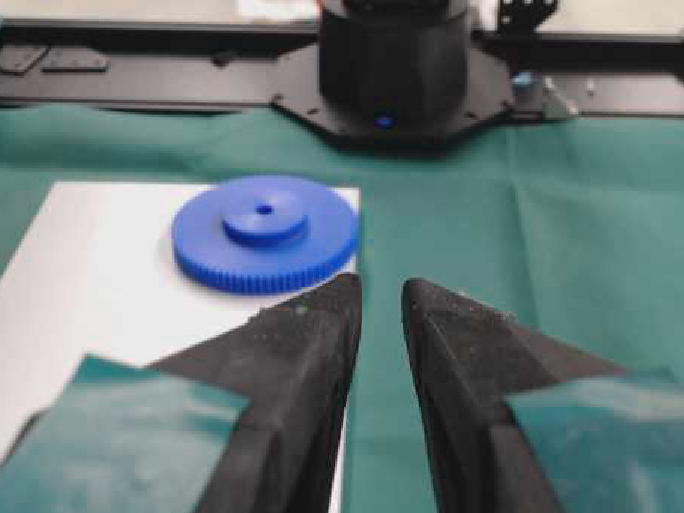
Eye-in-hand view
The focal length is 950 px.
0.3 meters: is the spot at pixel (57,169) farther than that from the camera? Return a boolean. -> true
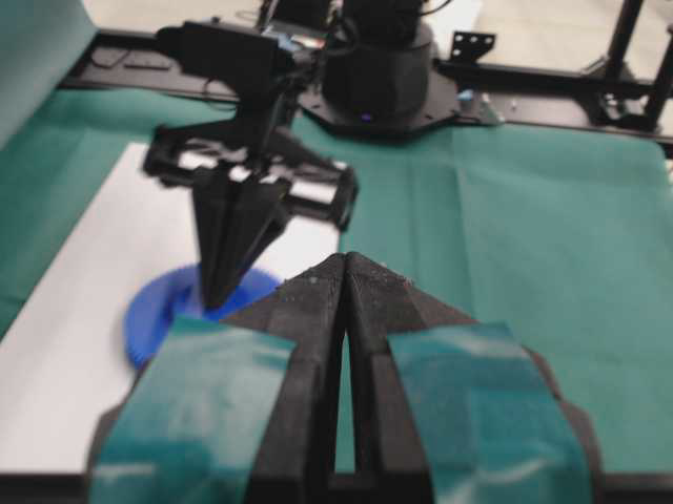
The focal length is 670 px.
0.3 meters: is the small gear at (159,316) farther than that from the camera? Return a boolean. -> true
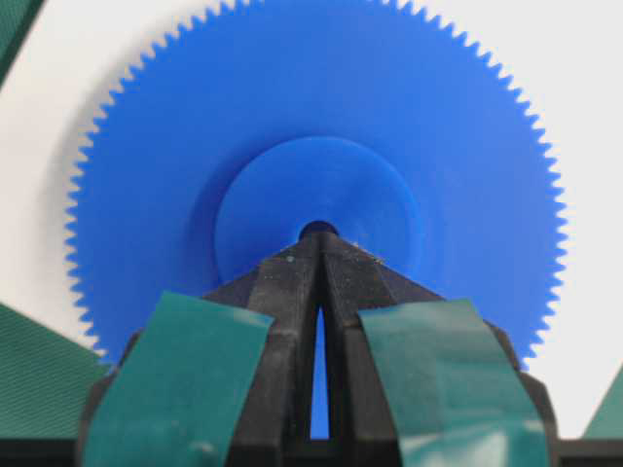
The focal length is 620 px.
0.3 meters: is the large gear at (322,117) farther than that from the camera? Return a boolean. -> false
